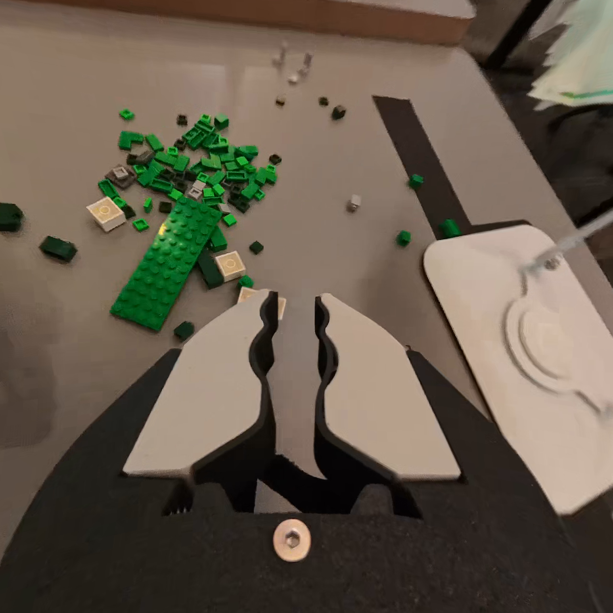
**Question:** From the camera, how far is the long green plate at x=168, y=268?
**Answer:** 0.21 m

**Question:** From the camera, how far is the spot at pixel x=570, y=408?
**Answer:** 0.27 m

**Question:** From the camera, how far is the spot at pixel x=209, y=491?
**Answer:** 0.06 m

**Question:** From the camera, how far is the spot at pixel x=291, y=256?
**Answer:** 0.25 m

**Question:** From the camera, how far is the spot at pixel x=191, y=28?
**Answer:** 0.32 m

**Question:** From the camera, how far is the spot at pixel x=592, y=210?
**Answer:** 1.55 m

